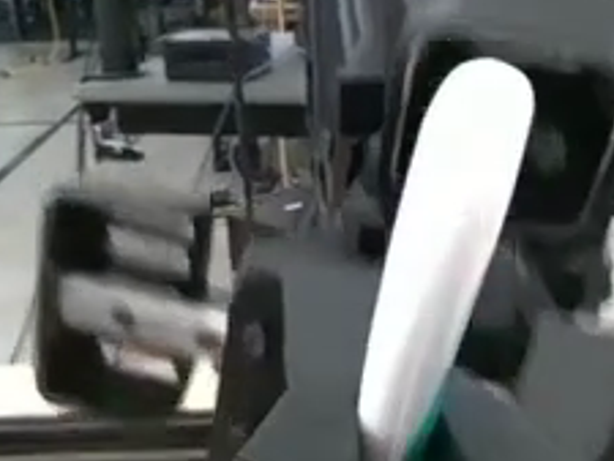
What's the depth to pixel (579,426)? -> 157 millimetres
What is the depth value of pixel (446,285)? -> 83 millimetres
Next, the distance between pixel (126,304) and pixel (105,448). -> 378 millimetres
